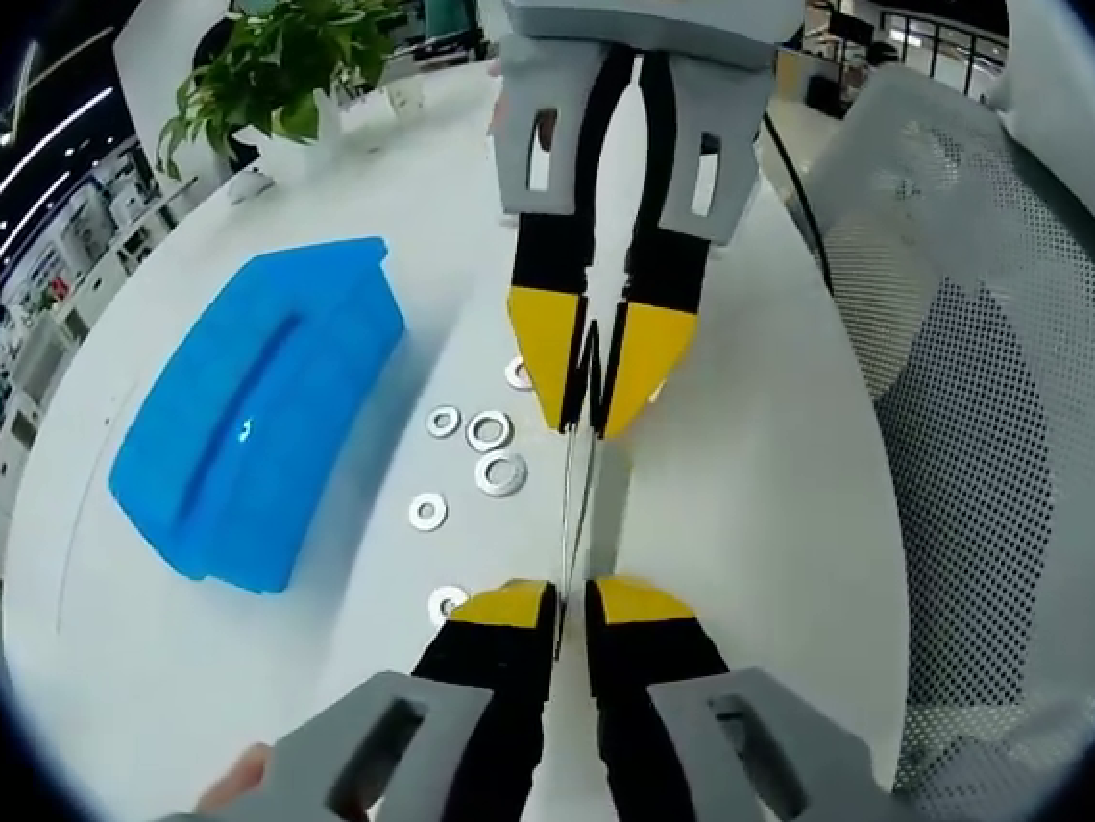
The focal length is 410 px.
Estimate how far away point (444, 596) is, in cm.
12.3
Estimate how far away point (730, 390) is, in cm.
16.4
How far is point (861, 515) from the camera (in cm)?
12.3
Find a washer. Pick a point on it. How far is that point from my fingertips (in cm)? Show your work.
Where the fingertips would meet: at (578, 587), depth ~ 11.6 cm
Washer: at (496, 458), depth ~ 15.3 cm
Forward = object depth - fingertip depth = 15.3 - 11.6 = 3.7 cm
Right of the fingertips ~ -3.0 cm
Down from the fingertips ~ -3.5 cm
Distance = sqrt(forward**2 + right**2 + down**2) = sqrt(3.7**2 + (-3.0)**2 + (-3.5)**2) = 5.9 cm
